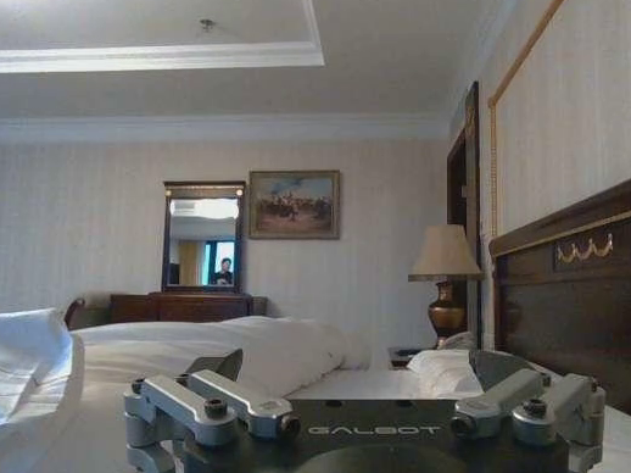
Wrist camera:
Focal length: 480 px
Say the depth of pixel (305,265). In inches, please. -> 162.6 inches
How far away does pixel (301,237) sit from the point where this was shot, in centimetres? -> 416.0 centimetres
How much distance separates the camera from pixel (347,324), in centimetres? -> 400.6 centimetres
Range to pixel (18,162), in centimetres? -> 454.2 centimetres
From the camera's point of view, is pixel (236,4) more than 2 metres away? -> yes
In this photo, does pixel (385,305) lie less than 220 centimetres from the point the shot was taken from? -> no
